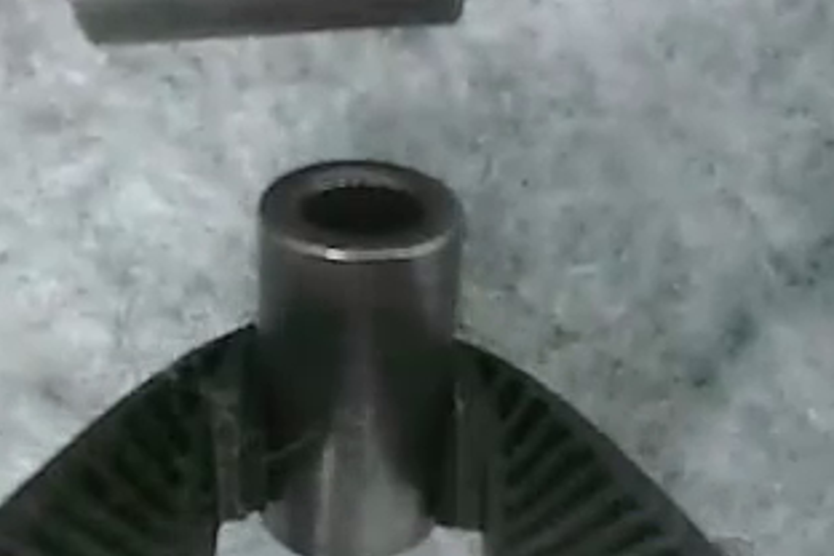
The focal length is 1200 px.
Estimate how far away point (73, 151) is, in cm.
12.1
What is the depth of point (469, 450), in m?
0.11
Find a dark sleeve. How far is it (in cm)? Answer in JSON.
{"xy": [354, 311], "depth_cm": 10.3}
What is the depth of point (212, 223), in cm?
12.4
